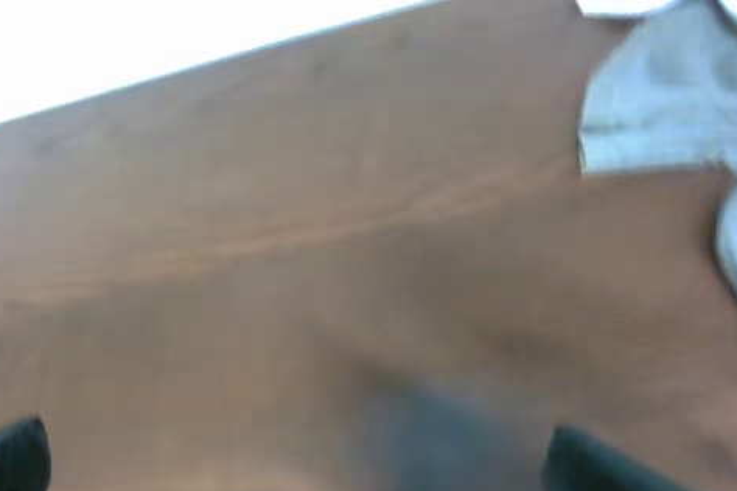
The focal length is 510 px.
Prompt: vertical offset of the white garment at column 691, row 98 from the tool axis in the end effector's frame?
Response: Up by 4.1 centimeters

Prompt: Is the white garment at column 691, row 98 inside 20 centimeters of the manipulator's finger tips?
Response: No

